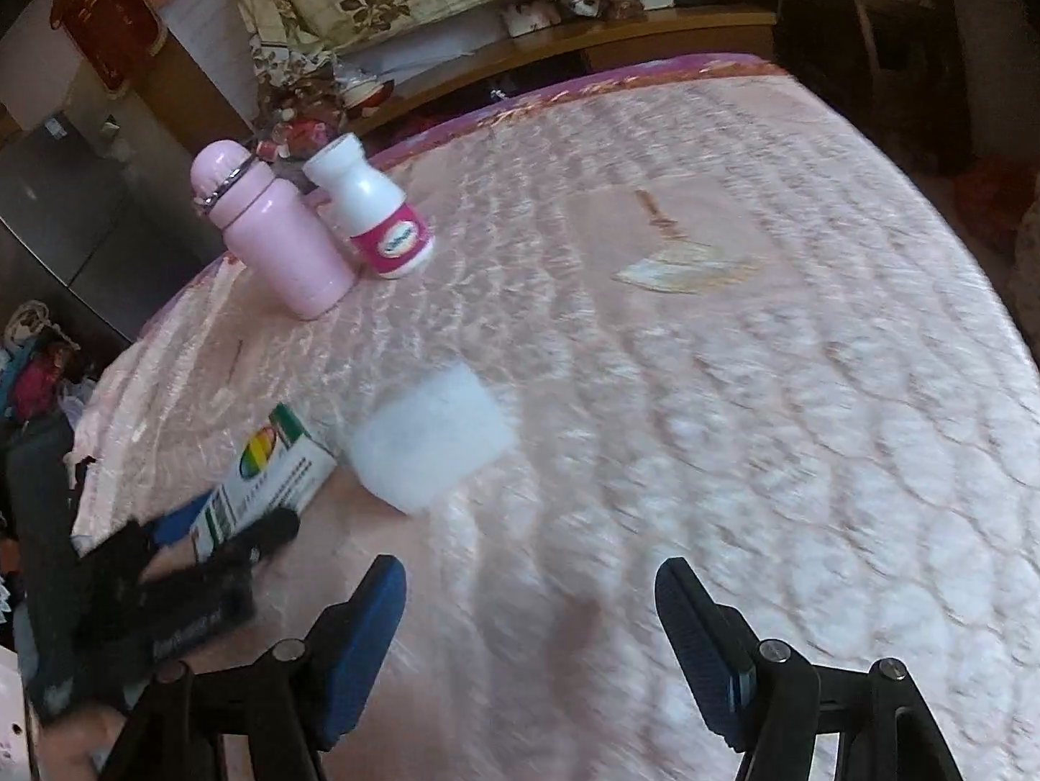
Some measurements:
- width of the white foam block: 6 cm
